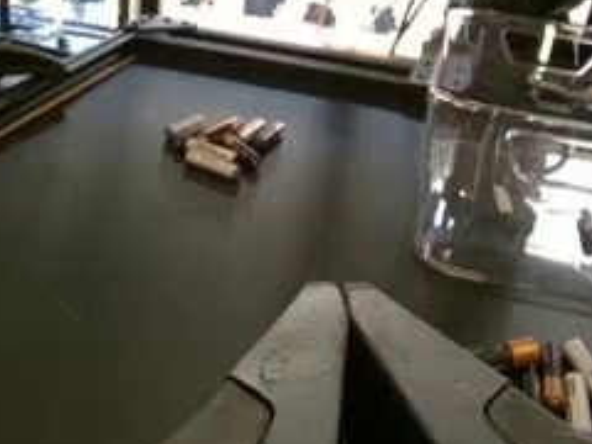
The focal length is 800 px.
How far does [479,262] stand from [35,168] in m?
0.300

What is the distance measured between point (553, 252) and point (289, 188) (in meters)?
0.185

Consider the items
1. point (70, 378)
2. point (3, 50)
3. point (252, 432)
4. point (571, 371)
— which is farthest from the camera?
point (3, 50)

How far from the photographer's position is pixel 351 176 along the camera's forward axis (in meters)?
0.590

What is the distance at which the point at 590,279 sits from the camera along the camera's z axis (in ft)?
1.517

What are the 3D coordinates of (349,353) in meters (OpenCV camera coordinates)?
(0.006, 0.014, 0.087)

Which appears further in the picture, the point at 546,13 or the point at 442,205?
the point at 546,13

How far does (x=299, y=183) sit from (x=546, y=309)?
191mm

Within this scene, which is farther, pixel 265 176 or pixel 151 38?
pixel 151 38

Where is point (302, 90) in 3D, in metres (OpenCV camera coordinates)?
(0.005, -0.127, 0.760)

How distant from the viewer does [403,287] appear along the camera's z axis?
1.503 ft

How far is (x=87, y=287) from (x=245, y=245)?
0.103m

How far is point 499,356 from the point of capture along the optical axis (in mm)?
398

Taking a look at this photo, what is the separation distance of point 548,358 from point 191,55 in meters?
0.504

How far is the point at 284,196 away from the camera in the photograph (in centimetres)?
54.7

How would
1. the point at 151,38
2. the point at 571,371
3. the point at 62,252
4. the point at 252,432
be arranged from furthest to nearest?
the point at 151,38 > the point at 62,252 > the point at 571,371 > the point at 252,432

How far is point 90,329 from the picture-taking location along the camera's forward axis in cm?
38.9

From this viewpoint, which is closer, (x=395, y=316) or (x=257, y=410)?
(x=257, y=410)

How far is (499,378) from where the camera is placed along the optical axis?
7.7 centimetres

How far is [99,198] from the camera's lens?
511mm

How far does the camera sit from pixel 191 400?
352 mm

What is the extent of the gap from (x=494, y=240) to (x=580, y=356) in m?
0.089

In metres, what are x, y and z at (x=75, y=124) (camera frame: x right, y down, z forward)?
(-0.175, -0.077, 0.618)
